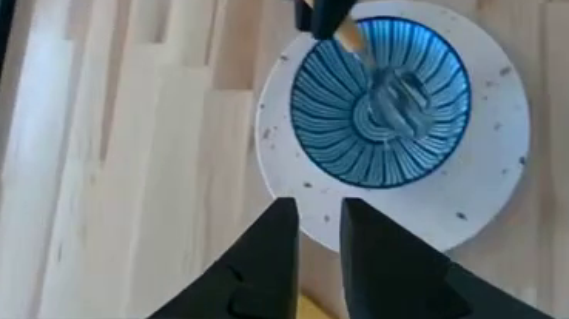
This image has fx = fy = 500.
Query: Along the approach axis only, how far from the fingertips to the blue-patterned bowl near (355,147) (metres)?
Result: 0.253 m
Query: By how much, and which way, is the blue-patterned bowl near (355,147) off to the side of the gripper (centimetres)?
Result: Right: 4.4 cm
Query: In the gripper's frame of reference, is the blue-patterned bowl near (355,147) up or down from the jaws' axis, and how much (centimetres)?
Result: Down: 7.9 cm
